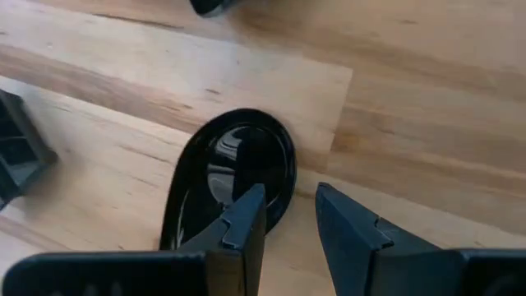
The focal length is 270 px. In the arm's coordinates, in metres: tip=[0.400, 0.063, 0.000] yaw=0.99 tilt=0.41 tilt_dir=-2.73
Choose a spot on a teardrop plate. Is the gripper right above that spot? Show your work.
Teardrop plate: at (234, 177)
Spot straight below the gripper: (296, 190)
Offset right in the picture ~ -0.028 m
Offset up in the picture ~ 0.004 m
Picture right, in the arm's axes = (cos(yaw), sin(yaw)) = (cos(0.99), sin(0.99)) = (0.549, 0.836)
Picture up, in the arm's axes = (-sin(yaw), cos(yaw)) = (-0.836, 0.549)
Move = offset right * picture right + offset up * picture up = -0.028 * (0.549, 0.836) + 0.004 * (-0.836, 0.549) = (-0.019, -0.021) m
Target = tip + move = (0.400, 0.063) + (-0.019, -0.021) = (0.381, 0.042) m
Distance to move = sqrt((-0.019)**2 + (-0.021)**2) = 0.028 m
Lined up (within 0.02 m)? 0.028 >= 0.02, so no
